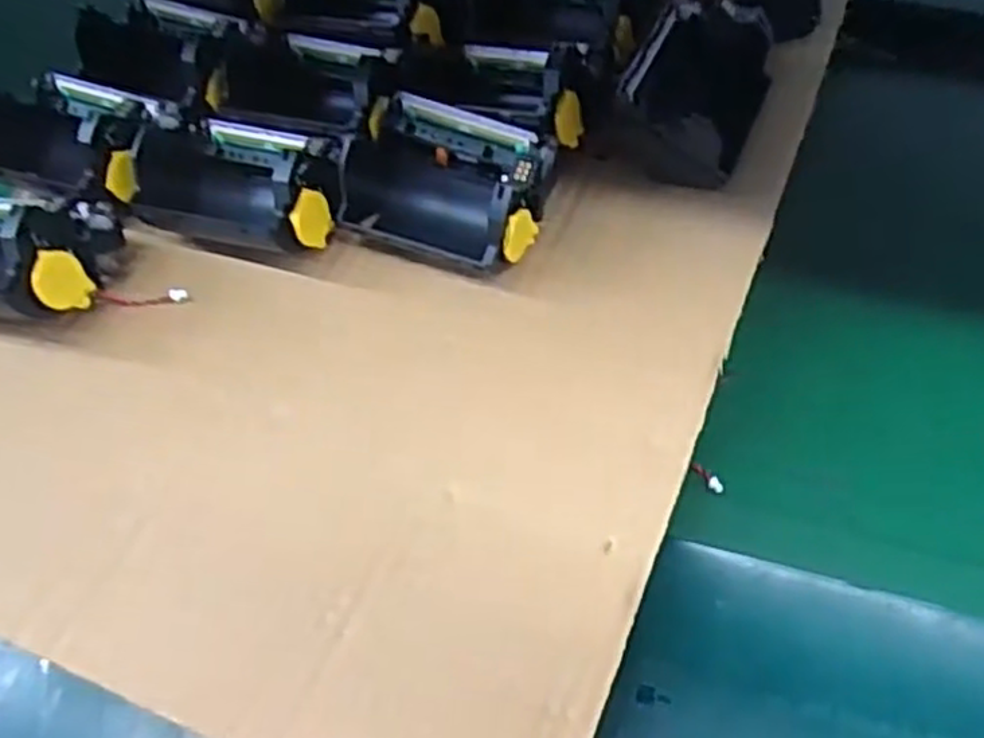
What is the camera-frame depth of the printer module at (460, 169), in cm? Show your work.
Opposite edges: (341, 150), (544, 208)
Real size across the line of sight ≈ 7.9 cm
Size in the image = √((544 − 341)² + (208 − 150)²) = 211 px
Focal length ≈ 870 px
Depth = focal length × real size ÷ size in the image = 870 × 7.9 ÷ 211 = 32.6 cm
